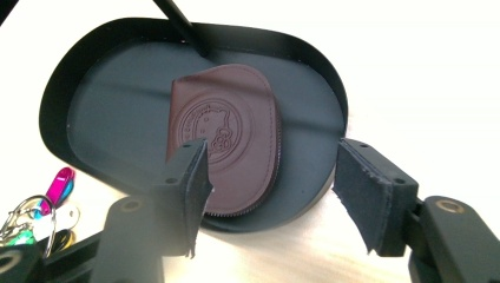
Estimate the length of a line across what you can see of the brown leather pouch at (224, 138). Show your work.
Actual span ≈ 10.8 cm
Endpoints: (224, 65), (224, 215)
Span in the image = 215 - 65 = 150 px
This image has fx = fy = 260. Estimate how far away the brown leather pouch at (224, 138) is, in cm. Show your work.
Distance = focal length · actual span / span in the image = 260 · 10.8 / 150 = 18.7 cm
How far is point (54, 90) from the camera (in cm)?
26.9
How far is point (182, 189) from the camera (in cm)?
7.1
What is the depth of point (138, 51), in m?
0.278
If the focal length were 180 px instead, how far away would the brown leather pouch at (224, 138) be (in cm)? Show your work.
Distance = focal length · actual span / span in the image = 180 · 10.8 / 150 = 13.0 cm
